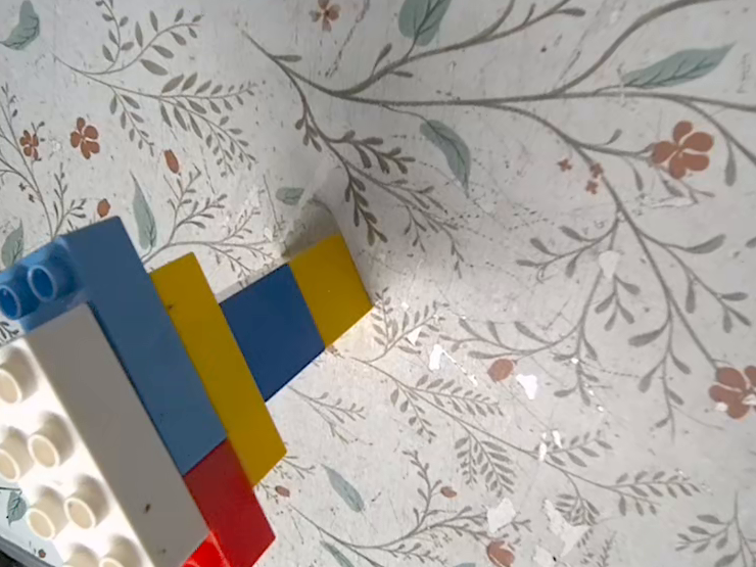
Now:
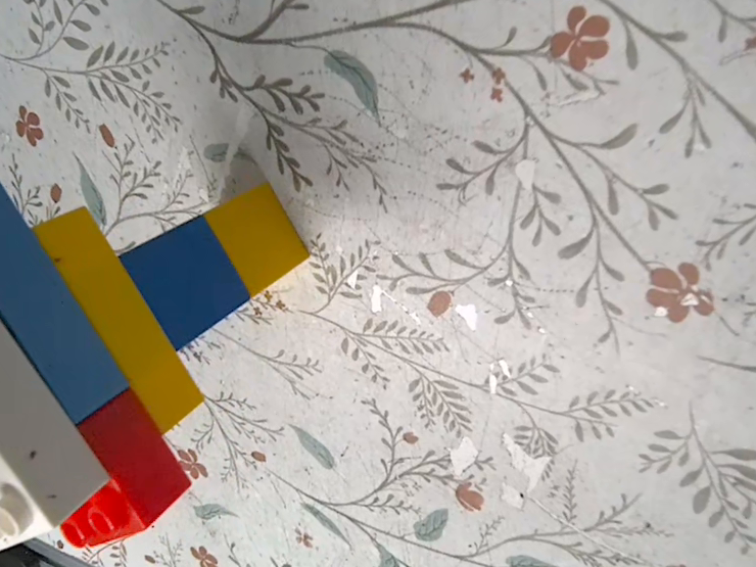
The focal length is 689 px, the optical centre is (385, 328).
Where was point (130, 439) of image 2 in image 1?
[226, 493]
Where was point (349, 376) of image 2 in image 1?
[394, 426]
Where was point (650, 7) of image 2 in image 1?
[755, 133]
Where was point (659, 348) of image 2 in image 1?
[713, 440]
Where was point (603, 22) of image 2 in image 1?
[707, 139]
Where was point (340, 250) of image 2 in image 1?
[405, 307]
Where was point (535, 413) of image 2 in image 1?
[581, 484]
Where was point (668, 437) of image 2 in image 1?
[709, 521]
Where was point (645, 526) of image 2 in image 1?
out of view
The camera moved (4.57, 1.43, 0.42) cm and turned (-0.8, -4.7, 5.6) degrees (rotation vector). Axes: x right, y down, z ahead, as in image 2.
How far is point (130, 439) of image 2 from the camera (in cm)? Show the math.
Match in image 1: (226, 493)
Lens distortion: small, but non-square pixels can throw off triangulation
Estimated depth ≈ 18.8 cm
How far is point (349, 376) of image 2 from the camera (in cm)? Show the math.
Match in image 1: (394, 426)
Lens distortion: small
With the camera's turn undone = (394, 426) rotated by (0.8, 4.7, -5.6) degrees = (460, 413)
Shift in x = 460 − 349 = 111 px
Pixels from centre = 460 − 385 = 75 px
Depth = (focal length × move right − pixels from centre × move ahead) ÷ shift = (689 × 4.57 − 75 × 0.42) ÷ 111 = (3148.73 − 31.5) ÷ 111 = 3117.23 ÷ 111 = 28.1 cm
